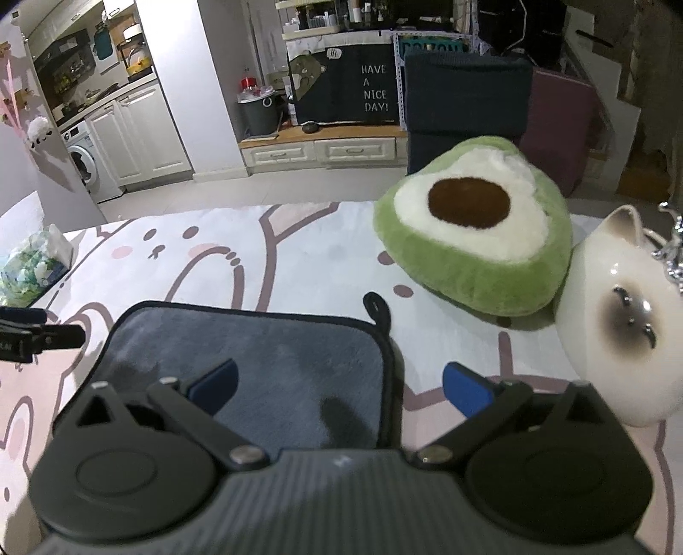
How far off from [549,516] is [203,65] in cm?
208.0

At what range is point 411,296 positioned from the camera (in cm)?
27.6

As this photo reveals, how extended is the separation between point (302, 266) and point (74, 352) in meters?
0.306

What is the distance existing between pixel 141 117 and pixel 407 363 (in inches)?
95.03

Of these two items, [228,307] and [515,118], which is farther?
[515,118]

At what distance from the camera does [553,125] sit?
45.15 inches

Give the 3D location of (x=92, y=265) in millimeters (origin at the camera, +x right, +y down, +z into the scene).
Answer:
(-388, -39, 384)

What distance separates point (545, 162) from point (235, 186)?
1863 millimetres

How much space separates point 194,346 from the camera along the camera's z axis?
0.259 meters

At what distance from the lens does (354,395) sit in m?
0.213

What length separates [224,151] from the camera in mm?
1869

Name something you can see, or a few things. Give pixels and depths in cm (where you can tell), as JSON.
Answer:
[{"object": "white ceramic cat", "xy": [628, 316]}, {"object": "green avocado plush", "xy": [474, 231], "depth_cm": 20.7}]

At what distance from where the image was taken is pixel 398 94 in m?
1.501

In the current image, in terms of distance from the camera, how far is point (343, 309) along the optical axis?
0.906 ft

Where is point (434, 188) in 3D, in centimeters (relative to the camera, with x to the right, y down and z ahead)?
(7.5, -8.2, 23.9)

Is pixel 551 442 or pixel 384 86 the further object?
pixel 384 86

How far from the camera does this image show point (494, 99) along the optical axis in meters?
0.706

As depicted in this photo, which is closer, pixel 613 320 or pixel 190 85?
pixel 613 320
